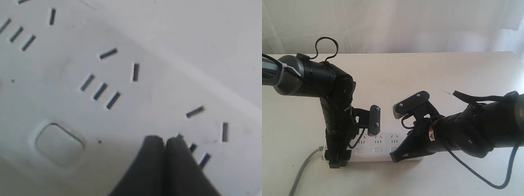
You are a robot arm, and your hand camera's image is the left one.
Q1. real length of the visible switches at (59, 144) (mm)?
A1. 20 millimetres

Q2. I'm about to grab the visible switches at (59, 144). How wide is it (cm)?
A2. 1.4 centimetres

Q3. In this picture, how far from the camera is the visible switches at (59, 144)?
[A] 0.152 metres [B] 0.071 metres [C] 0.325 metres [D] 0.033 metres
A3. A

